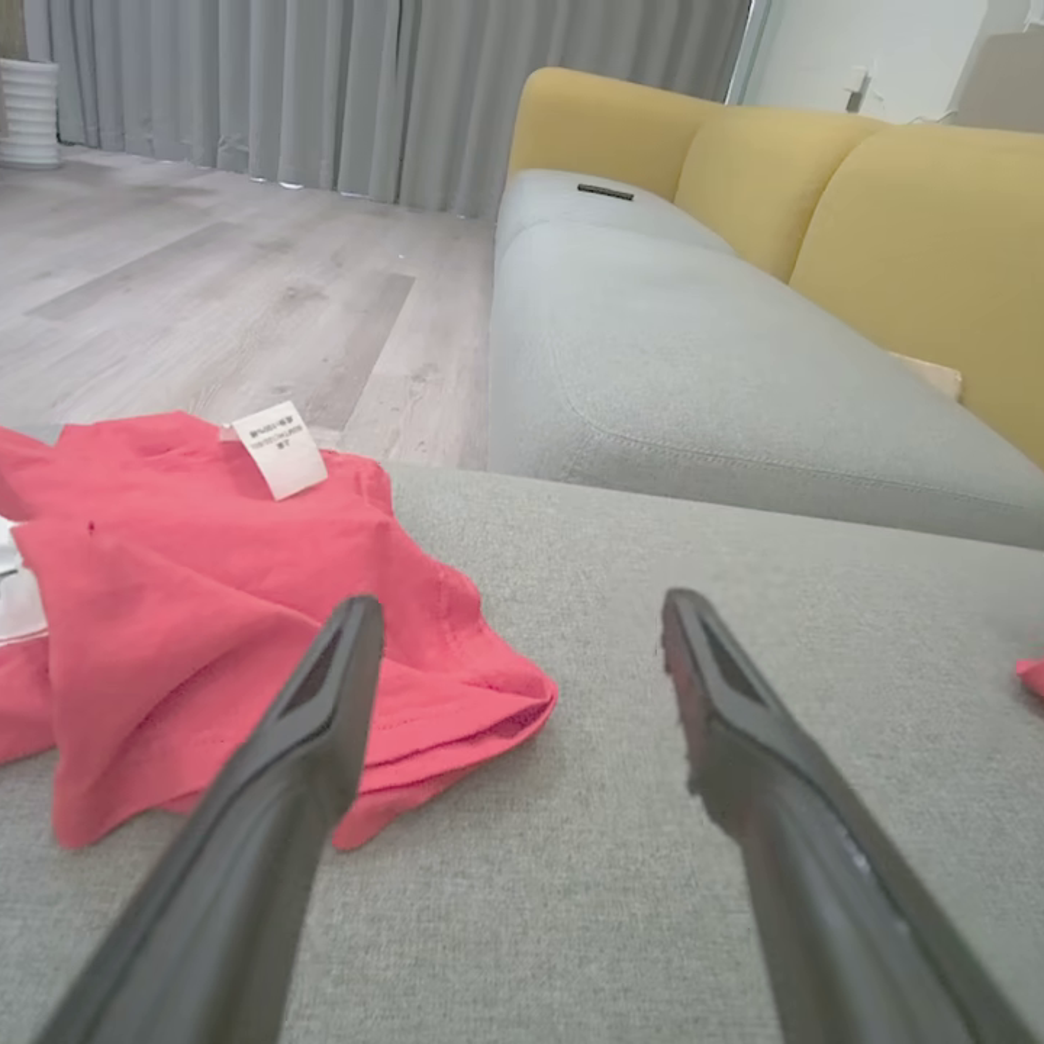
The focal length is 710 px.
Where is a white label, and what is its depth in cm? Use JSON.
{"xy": [276, 437], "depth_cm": 27.2}
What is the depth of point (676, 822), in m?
0.23
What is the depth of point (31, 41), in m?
2.96
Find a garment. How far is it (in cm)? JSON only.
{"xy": [121, 661], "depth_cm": 17.7}
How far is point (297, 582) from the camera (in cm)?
23.4
